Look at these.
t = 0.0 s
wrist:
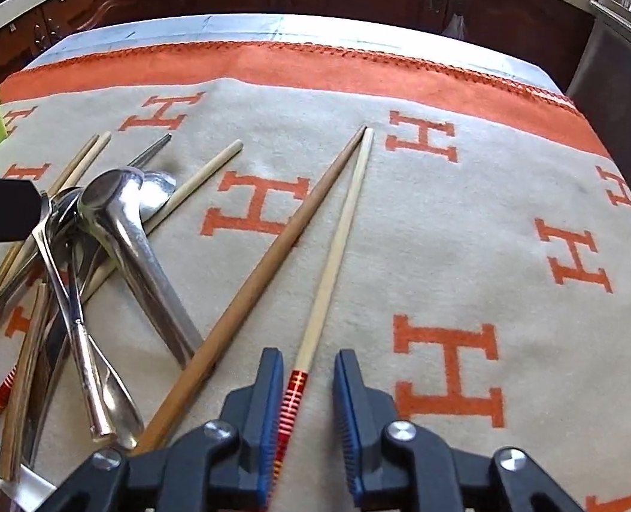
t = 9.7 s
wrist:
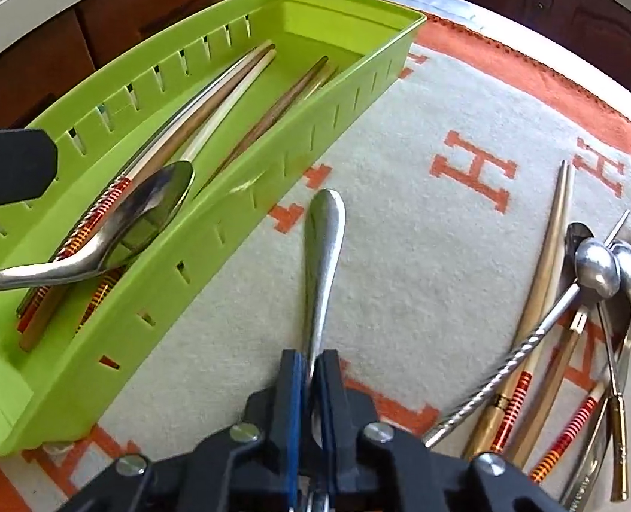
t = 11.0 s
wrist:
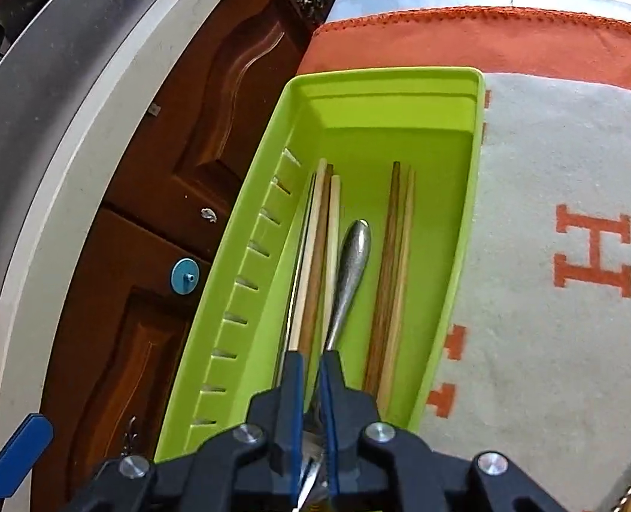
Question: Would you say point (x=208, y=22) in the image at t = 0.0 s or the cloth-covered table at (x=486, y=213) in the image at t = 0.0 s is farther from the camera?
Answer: point (x=208, y=22) in the image at t = 0.0 s

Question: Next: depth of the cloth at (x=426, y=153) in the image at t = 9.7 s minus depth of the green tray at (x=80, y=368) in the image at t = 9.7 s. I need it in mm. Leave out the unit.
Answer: 101

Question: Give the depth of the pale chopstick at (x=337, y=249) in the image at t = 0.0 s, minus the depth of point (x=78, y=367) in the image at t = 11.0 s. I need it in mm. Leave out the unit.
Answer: -90

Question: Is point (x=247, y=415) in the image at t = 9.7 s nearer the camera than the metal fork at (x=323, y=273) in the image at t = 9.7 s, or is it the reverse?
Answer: point (x=247, y=415) in the image at t = 9.7 s

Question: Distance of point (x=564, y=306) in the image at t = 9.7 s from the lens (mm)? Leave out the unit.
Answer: 134

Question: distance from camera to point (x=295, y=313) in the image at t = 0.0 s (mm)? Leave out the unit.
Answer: 140

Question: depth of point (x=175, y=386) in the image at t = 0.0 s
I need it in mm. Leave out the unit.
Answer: 113

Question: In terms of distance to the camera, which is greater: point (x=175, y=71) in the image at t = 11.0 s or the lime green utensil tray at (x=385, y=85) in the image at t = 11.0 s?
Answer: point (x=175, y=71) in the image at t = 11.0 s

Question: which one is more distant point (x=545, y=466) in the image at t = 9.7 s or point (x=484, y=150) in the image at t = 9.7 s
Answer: point (x=484, y=150) in the image at t = 9.7 s

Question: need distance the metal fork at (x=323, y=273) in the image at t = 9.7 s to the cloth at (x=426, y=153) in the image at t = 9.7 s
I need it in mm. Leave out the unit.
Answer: 94

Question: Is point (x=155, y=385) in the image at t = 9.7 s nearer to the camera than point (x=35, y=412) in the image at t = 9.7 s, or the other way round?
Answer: point (x=35, y=412) in the image at t = 9.7 s

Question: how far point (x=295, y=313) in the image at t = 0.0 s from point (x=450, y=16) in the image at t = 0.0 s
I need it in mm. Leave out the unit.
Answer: 863

